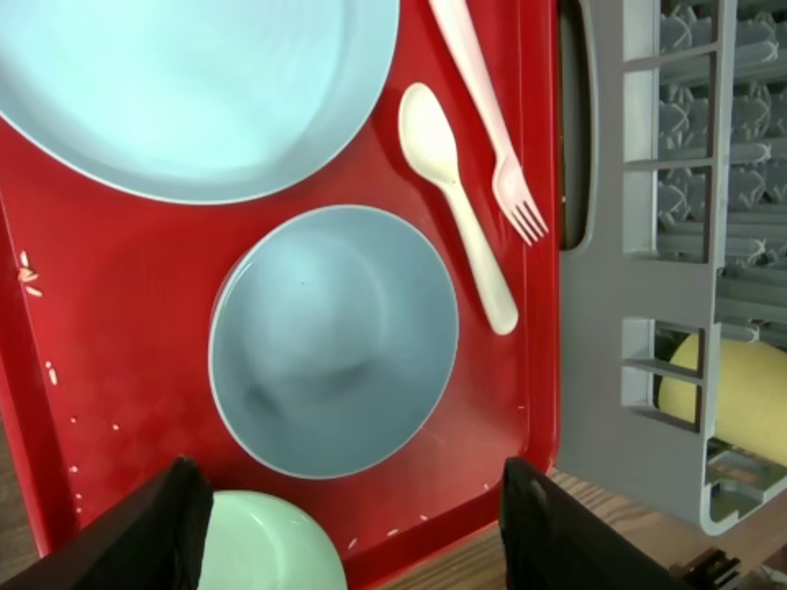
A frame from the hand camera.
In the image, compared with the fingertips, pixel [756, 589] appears lower.
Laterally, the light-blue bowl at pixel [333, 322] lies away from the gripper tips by 0.4 in left.
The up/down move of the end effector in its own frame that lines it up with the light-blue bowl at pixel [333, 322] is 2.3 in down.
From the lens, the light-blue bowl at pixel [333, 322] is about 10.7 in away.
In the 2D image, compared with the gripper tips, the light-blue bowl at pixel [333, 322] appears higher.
